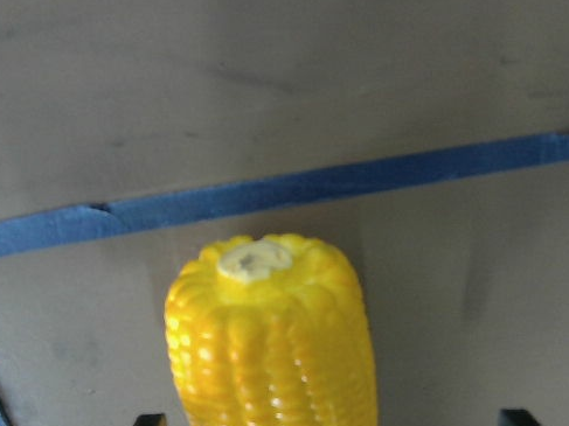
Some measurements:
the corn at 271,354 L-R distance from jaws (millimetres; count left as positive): 16
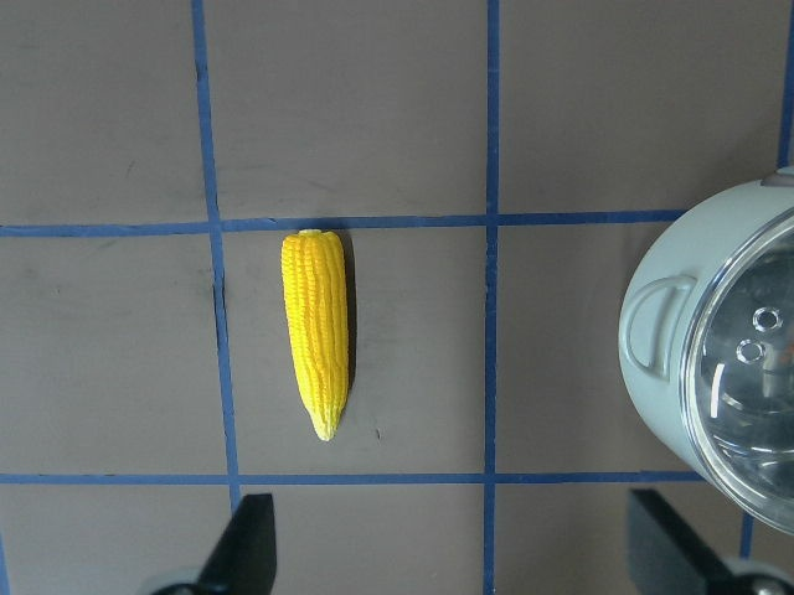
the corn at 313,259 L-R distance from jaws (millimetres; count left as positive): 82
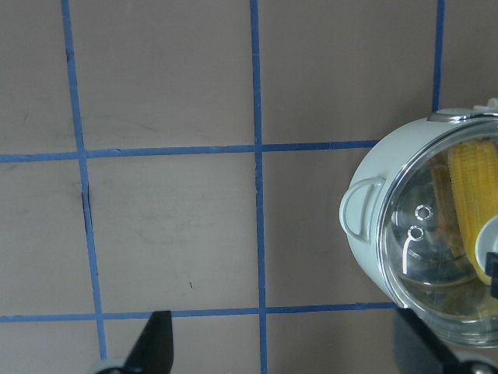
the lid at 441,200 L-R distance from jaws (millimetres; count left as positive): -229
